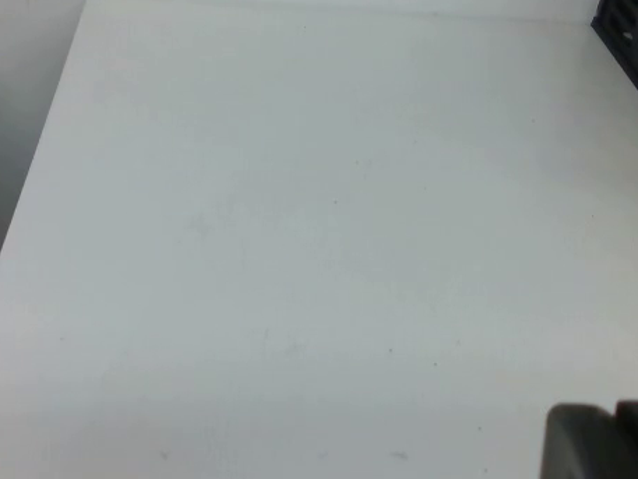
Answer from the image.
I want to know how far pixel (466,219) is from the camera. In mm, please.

Looks like 414 mm.

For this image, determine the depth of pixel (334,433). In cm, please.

It's 31.0 cm away.

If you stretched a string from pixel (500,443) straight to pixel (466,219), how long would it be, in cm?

13.1 cm or so.

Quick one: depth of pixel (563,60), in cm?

It's about 54.9 cm away.

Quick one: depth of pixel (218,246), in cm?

About 38.2 cm.

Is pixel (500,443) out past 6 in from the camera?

Yep.

